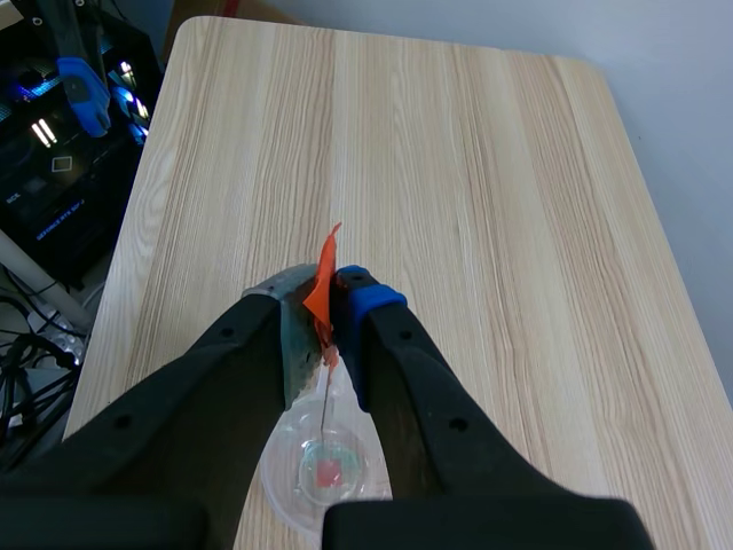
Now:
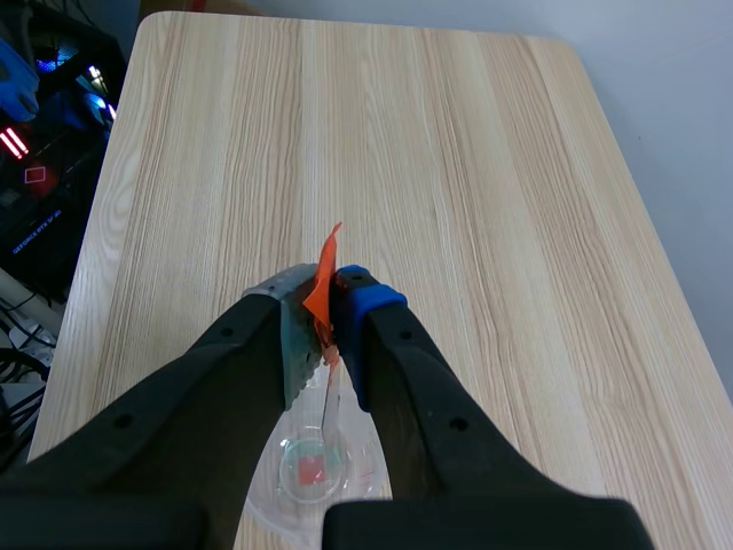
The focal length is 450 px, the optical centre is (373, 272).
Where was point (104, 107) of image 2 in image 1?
[132, 100]
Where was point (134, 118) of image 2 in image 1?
[171, 118]
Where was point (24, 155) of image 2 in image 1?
[53, 144]
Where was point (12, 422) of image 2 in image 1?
[35, 408]
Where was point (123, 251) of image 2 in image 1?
[156, 248]
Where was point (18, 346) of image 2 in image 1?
[36, 330]
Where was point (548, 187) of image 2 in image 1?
[569, 208]
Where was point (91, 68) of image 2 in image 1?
[122, 63]
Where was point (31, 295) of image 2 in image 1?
[53, 281]
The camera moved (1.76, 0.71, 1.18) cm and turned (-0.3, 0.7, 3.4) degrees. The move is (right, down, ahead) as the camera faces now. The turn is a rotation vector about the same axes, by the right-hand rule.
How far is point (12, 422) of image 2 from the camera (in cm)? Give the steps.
Same point in image 1: (35, 408)
Lens distortion: too large to triangulate
Depth ≈ 54.0 cm
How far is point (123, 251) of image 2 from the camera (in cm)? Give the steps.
Same point in image 1: (156, 248)
Lens distortion: small
With the camera's turn undone = (156, 248) rotated by (0.3, -0.7, -3.4) degrees = (148, 259)
Shift in x = 148 − 123 = 25 px
Pixels from centre = 148 − 373 = -225 px
Depth = (focal length × move right − pixels from centre × move ahead) ÷ shift = (450 × 1.76 − (-225) × 1.18) ÷ 25 = (792 − (-265.5)) ÷ 25 = 1057.5 ÷ 25 = 42.3 cm
